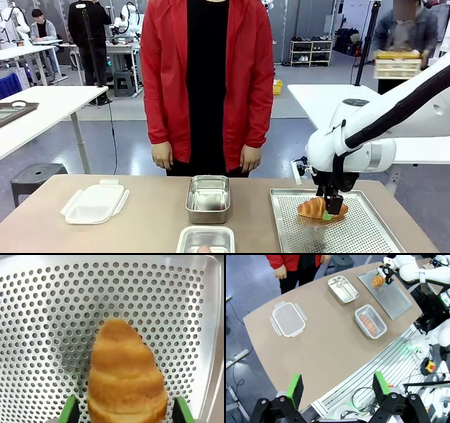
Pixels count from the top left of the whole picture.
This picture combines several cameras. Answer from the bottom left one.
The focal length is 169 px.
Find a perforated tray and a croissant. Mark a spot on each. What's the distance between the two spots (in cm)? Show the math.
Perforated tray: pixel (32, 308), depth ≈ 12.7 cm
Croissant: pixel (125, 382), depth ≈ 11.5 cm
Offset in the image plane ≈ 10.0 cm
Depth offset = 12.7 - 11.5 = 1.2 cm
Distance = √(offset in the image plane² + depth offset²) = √(10.0² + 1.2²) = 10.1 cm
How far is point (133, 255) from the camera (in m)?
0.12
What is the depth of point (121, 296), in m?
0.14
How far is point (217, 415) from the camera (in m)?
0.20
